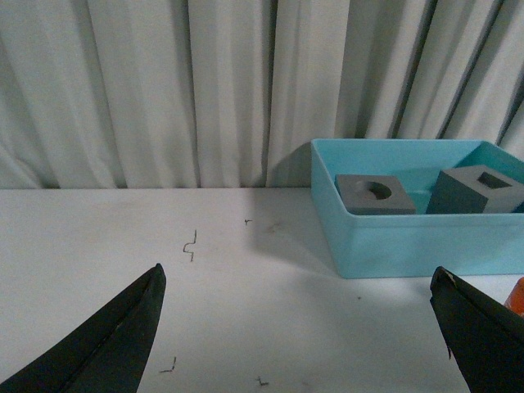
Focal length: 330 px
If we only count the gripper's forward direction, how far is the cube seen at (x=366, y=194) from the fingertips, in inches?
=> Roughly 12.9 inches ahead of the tips.
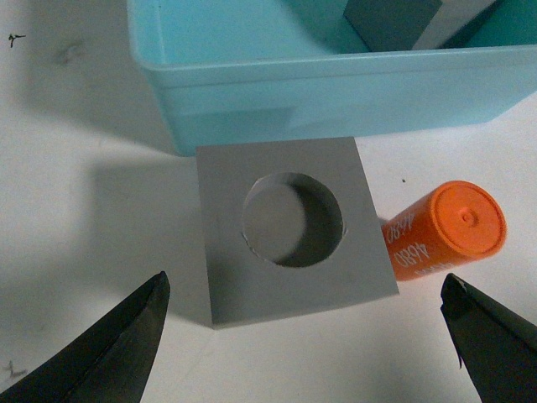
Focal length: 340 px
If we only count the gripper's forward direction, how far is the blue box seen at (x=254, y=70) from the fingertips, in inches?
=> Roughly 4.4 inches ahead of the tips.
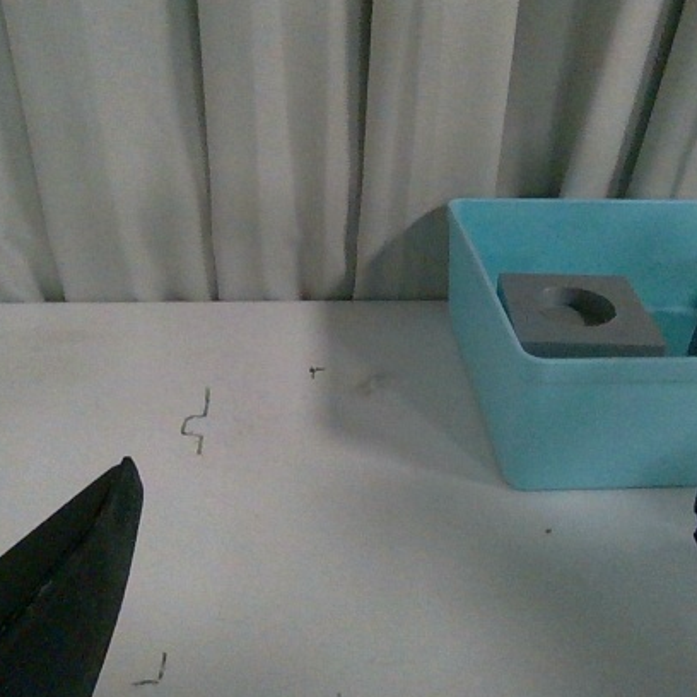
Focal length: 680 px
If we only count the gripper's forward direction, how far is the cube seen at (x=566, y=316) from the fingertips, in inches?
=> Roughly 12.8 inches ahead of the tips.
